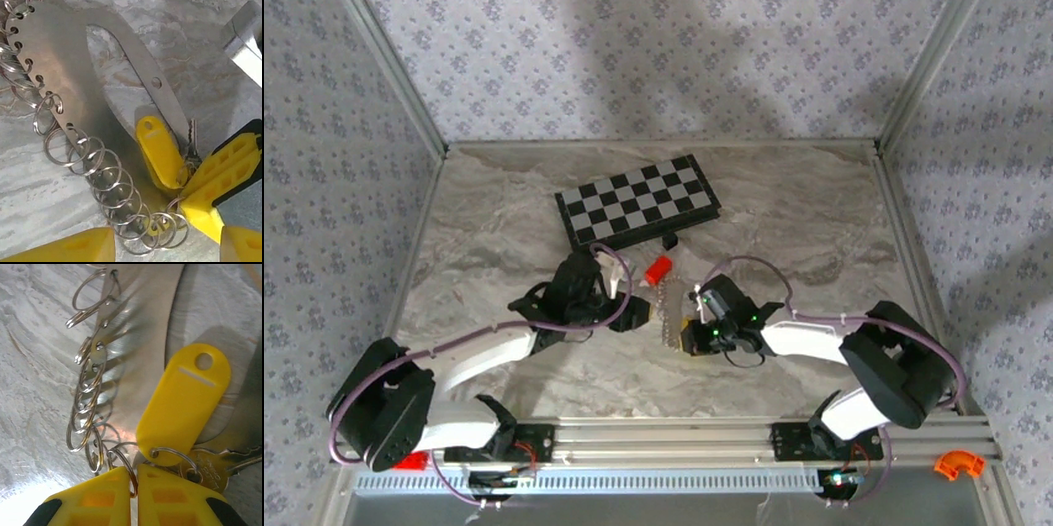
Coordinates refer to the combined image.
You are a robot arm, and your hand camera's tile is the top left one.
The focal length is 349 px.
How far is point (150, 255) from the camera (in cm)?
19.9
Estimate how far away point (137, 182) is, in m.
0.205
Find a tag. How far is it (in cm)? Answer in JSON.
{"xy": [157, 147], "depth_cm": 21.6}
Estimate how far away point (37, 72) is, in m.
0.189
